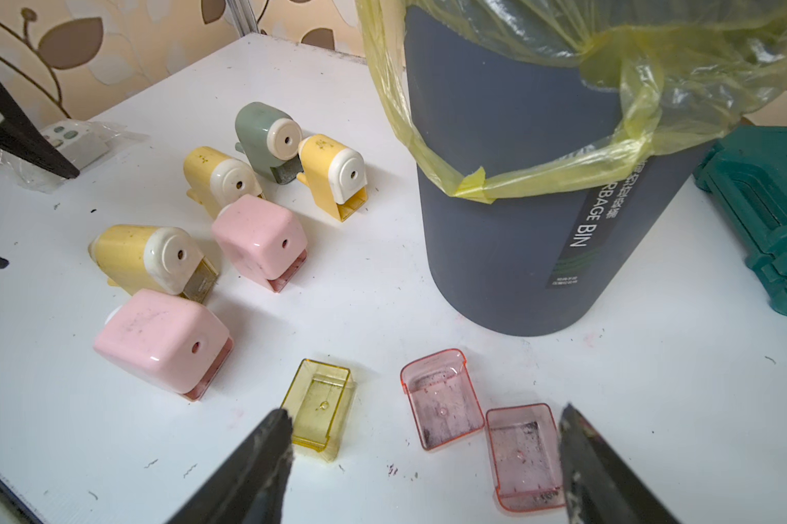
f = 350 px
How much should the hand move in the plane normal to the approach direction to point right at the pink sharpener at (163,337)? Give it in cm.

19.5 to the left, 8.9 down

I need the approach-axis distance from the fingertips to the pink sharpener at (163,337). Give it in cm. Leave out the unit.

13.3

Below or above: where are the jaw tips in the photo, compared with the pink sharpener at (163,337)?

below

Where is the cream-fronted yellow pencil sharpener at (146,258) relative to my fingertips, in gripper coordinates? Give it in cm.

24.0 to the left, 6.0 down, 19.2 forward

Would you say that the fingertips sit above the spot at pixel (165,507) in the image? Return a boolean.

true

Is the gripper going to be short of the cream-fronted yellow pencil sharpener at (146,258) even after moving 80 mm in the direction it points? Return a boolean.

true

